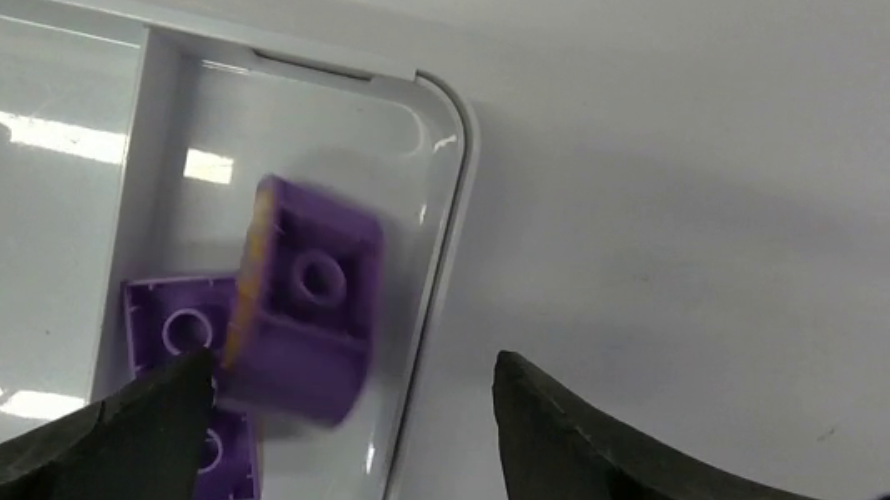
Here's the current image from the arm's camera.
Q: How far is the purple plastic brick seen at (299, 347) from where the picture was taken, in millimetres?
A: Looks like 166 mm.
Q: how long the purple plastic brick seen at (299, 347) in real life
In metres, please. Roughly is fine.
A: Around 0.06 m, longest side.
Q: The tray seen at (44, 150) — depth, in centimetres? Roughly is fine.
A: The depth is 19 cm.
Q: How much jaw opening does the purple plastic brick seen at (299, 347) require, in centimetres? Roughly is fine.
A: It measures about 4 cm.
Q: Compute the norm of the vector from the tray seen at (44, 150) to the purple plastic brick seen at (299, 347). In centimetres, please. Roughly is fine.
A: Just about 10 cm.
